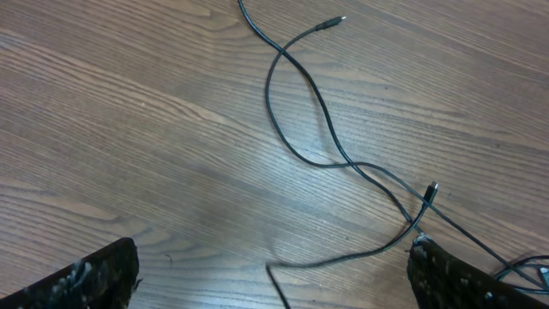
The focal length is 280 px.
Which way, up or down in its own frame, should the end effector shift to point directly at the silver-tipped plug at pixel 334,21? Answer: up
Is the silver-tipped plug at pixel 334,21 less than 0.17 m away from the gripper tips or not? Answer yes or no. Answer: no
